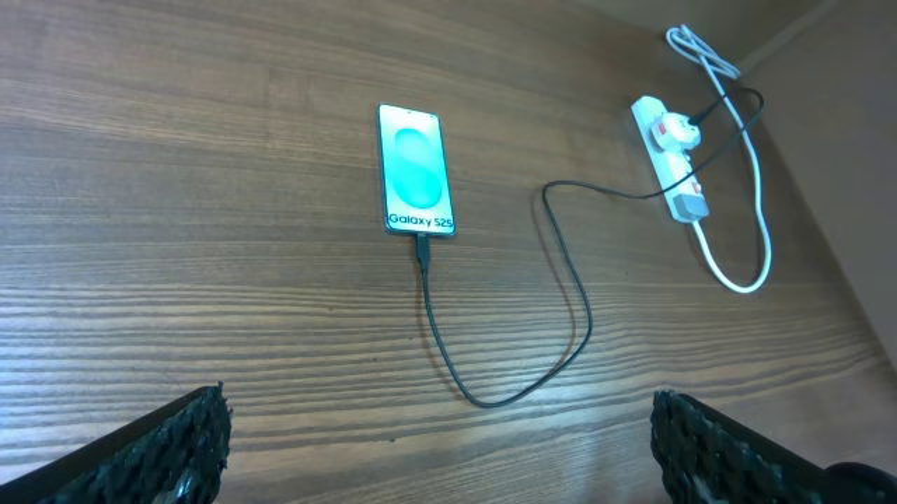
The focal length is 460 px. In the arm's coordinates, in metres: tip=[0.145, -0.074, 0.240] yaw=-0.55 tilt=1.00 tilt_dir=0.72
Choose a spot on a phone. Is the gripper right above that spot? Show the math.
Phone: pixel (418, 210)
Going straight down, the gripper lands at: (281, 461)
Error right in the picture: about 0.087 m
Error up in the picture: about 0.218 m
Picture right, in the arm's axes = (cos(yaw), sin(yaw)) = (cos(-0.55), sin(-0.55)) = (0.853, -0.523)
Picture up, in the arm's axes = (-sin(yaw), cos(yaw)) = (0.523, 0.853)
Move = error right * picture right + error up * picture up = 0.087 * (0.853, -0.523) + 0.218 * (0.523, 0.853) = (0.188, 0.140) m
Goal = tip + move = (0.145, -0.074) + (0.188, 0.140) = (0.333, 0.066) m
Length of the move = sqrt(0.188^2 + 0.140^2) = 0.234 m
Lined up (within 0.02 m)? 0.234 >= 0.02, so no
